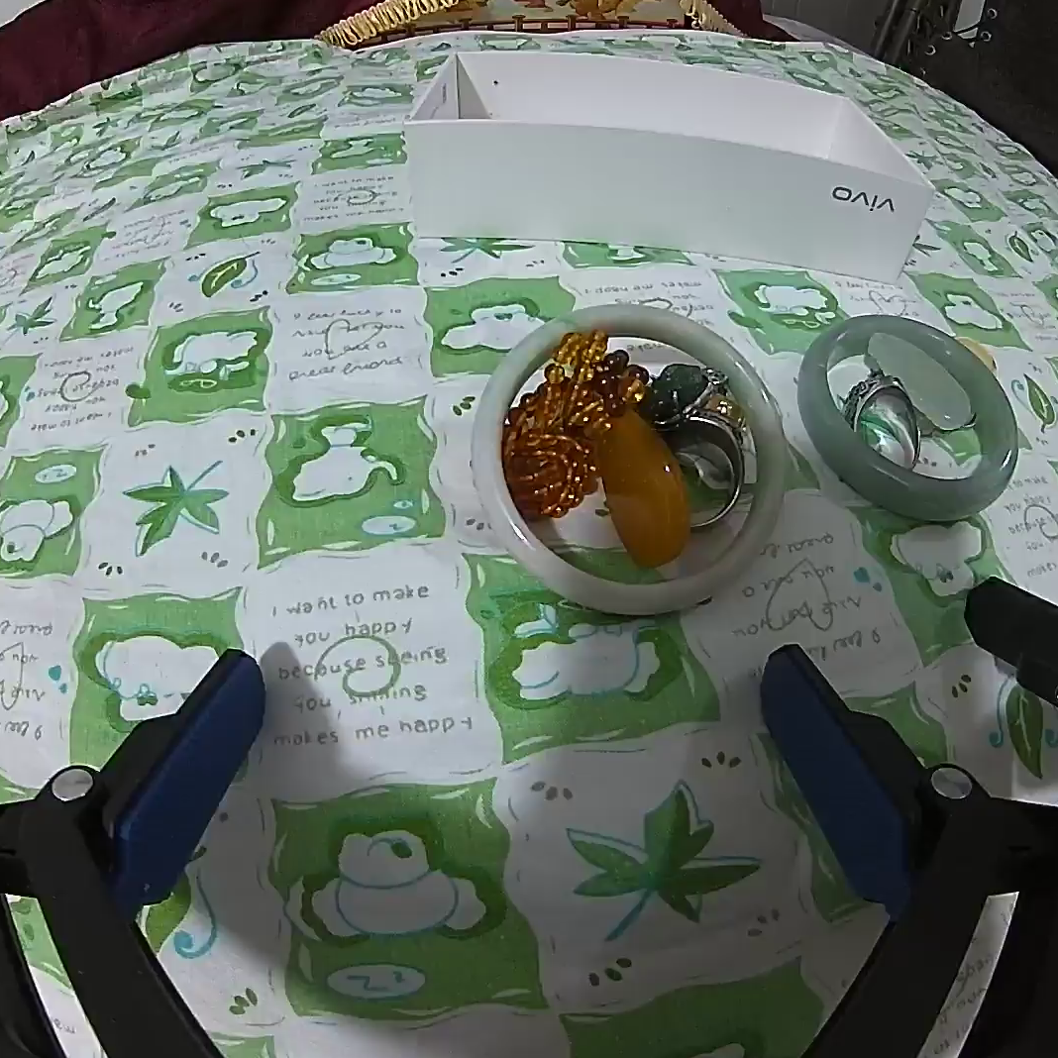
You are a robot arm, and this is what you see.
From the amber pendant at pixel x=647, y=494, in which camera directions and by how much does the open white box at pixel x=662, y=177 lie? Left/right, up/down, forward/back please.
right 2.2 cm, up 10.1 cm, forward 5.7 cm
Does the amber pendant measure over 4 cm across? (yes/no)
no
